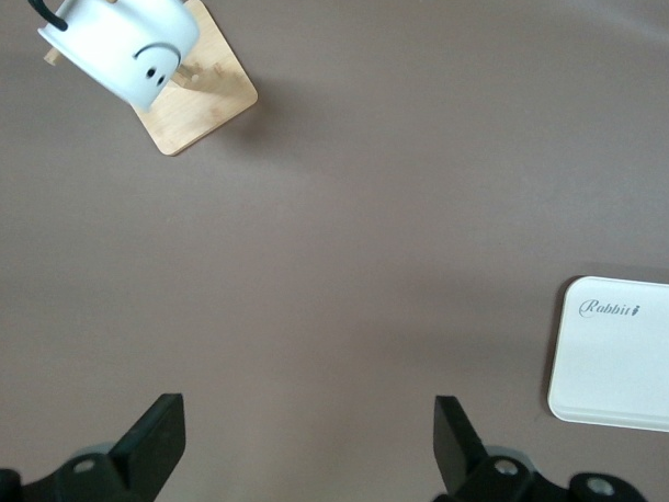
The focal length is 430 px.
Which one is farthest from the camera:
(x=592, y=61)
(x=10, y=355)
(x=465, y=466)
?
(x=10, y=355)

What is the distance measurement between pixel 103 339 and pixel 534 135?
0.697m

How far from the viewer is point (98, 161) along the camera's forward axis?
61.1 centimetres

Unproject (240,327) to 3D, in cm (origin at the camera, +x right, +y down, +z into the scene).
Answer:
(-13.9, 11.3, 62.9)

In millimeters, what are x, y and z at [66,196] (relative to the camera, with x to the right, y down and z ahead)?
(-391, -79, 617)

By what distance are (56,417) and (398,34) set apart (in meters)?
0.761

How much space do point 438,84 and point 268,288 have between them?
0.377 meters

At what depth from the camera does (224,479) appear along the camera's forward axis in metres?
0.650

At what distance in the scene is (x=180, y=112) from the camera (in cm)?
59.3

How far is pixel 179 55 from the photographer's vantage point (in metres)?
0.358

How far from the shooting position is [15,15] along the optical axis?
596 mm

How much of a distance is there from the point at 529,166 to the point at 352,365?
1.264 ft

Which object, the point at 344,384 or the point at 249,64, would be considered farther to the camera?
the point at 344,384

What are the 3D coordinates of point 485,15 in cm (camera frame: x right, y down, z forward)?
(20.8, -32.4, 58.6)

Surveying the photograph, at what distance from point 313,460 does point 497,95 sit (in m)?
0.602

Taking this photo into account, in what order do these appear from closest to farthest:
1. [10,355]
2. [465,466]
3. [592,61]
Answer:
[465,466]
[592,61]
[10,355]

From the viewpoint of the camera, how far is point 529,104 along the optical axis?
0.595 meters

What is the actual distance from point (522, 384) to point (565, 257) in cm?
19.9

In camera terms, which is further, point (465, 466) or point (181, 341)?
point (181, 341)

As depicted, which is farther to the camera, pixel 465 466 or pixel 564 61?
pixel 564 61

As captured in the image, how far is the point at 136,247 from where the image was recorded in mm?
621

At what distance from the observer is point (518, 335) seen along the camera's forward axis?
0.624m

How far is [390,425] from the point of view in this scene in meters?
0.639
